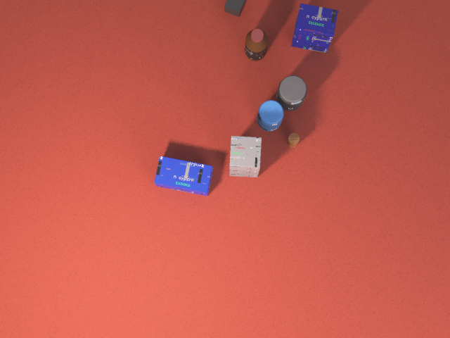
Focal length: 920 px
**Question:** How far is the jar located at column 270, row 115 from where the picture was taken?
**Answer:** It's roughly 226 centimeters from the lens.

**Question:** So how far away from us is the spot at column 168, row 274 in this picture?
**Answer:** Its depth is about 231 centimeters.

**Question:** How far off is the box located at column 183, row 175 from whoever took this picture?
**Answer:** Roughly 226 centimeters.

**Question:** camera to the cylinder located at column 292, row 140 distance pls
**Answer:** It's roughly 229 centimeters from the lens.

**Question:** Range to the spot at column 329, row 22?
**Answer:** It's 222 centimeters away.

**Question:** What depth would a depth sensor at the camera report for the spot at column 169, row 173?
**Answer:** The camera is 226 centimeters from the spot at column 169, row 173.

